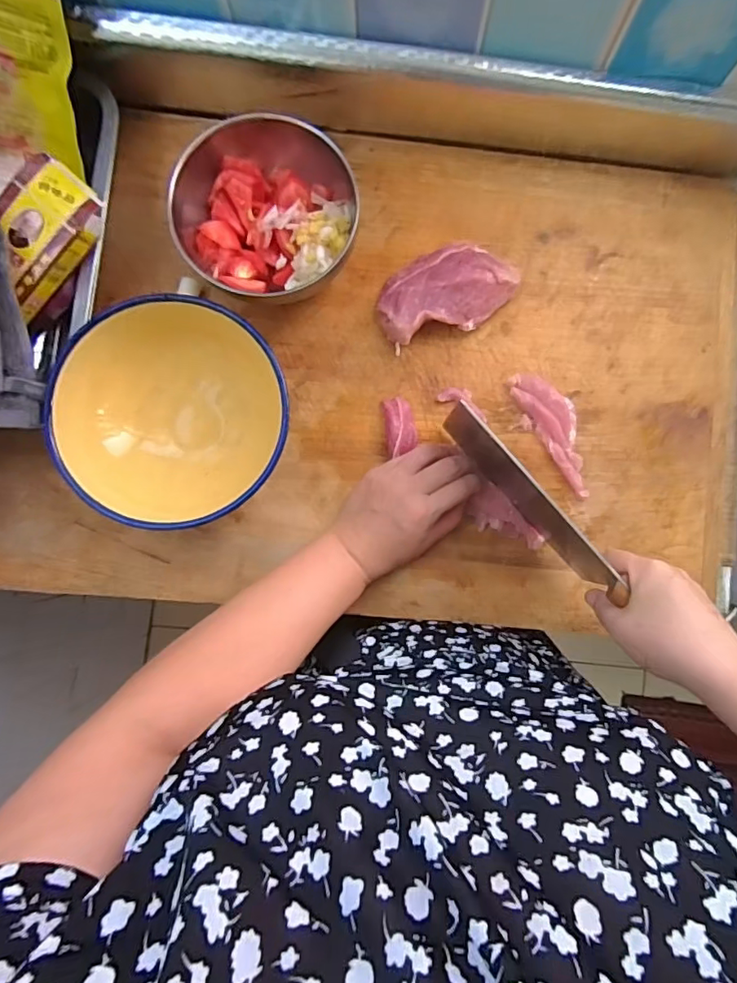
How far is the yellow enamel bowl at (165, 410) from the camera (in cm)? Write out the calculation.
Edge pixels: (43, 410), (289, 410)
True span ≈ 19.7 cm
Span in pixels = 289 - 43 = 246 px
Focal length ≈ 530 px
Depth = focal length * true span / span in pixels = 530 * 19.7 / 246 = 42.4 cm
